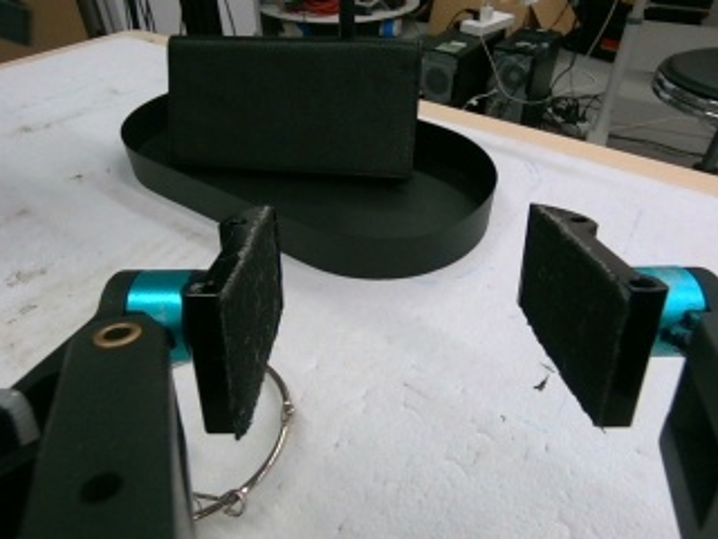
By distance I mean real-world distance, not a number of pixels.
How far from point (360, 445) is point (384, 183)?
=> 8.3 in
How far from point (360, 452) is point (557, 227)?
=> 5.4 in
How far from point (429, 223) is point (111, 39)?
=> 22.7 in
Point (360, 452) or point (429, 223), which one's closer?
=> Point (360, 452)
Find the distance between point (360, 445) and the camera.
=> 8.0 in
What's the distance from my viewpoint to point (384, 183)?
=> 14.2 in
At what distance from the camera does point (467, 346) appear?
=> 9.5 in
what is the distance from camera to point (111, 39) minus the distance to point (557, 227)
=> 22.0 in
